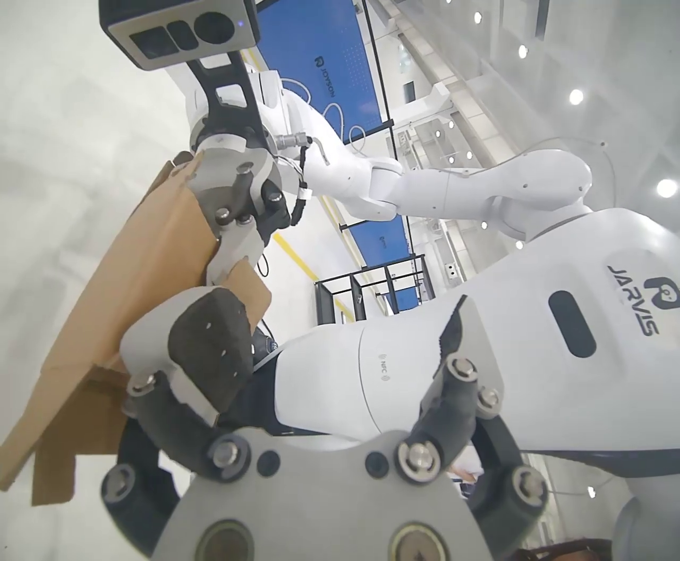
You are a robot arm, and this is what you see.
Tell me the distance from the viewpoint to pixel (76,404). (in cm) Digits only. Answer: 7.2
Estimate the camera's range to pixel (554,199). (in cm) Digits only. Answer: 34.1
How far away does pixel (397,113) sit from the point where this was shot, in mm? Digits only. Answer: 4966
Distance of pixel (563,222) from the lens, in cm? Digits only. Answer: 32.6
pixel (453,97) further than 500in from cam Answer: No.
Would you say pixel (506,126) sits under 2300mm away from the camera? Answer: No.
